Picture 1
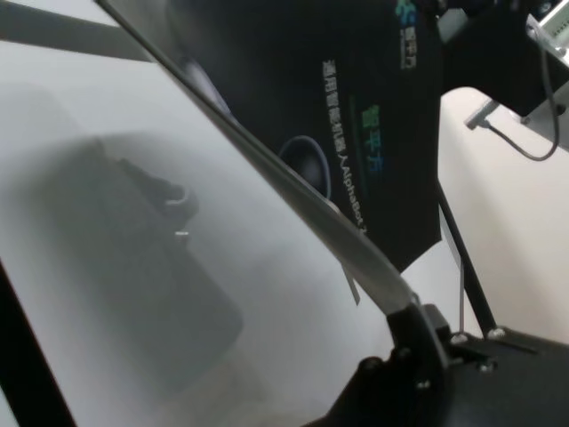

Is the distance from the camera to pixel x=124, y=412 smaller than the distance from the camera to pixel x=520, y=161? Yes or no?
yes
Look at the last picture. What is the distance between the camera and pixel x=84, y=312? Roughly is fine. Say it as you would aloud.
seventeen centimetres
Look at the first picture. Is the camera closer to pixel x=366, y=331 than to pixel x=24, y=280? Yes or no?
no
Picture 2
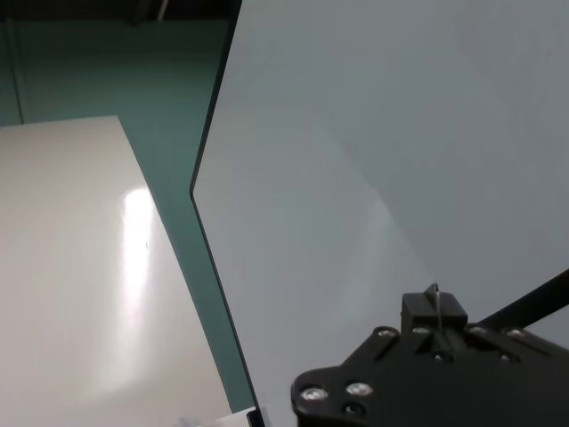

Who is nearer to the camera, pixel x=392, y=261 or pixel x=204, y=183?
pixel x=392, y=261
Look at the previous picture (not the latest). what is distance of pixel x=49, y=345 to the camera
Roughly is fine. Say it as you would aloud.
fifteen centimetres
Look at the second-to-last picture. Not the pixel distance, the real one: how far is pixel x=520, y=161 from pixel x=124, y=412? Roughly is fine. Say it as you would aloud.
one hundred forty-one centimetres
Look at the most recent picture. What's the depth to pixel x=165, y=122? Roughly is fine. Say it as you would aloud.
two hundred thirty-four centimetres
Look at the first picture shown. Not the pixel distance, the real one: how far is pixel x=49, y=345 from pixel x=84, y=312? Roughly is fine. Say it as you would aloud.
two centimetres
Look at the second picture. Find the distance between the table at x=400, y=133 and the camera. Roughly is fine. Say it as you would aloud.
forty centimetres
